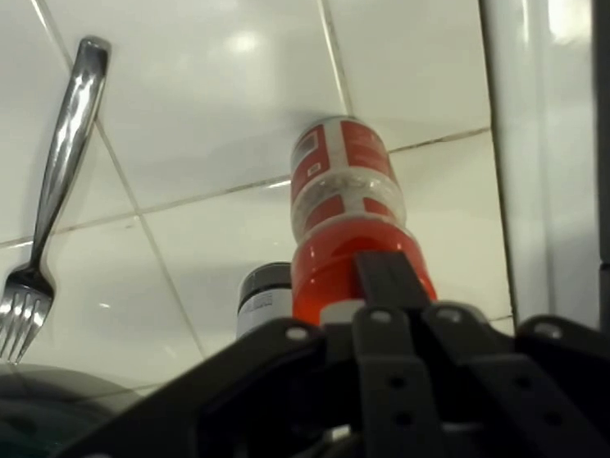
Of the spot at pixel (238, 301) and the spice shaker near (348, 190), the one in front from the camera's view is the spice shaker near (348, 190).
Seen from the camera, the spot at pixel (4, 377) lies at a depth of 0.349 meters.
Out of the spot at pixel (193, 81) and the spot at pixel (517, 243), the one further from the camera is the spot at pixel (517, 243).
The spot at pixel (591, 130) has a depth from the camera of 0.276 meters.
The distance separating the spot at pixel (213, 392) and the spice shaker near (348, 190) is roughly 0.116 meters.
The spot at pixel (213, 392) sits 0.102 meters from the camera.
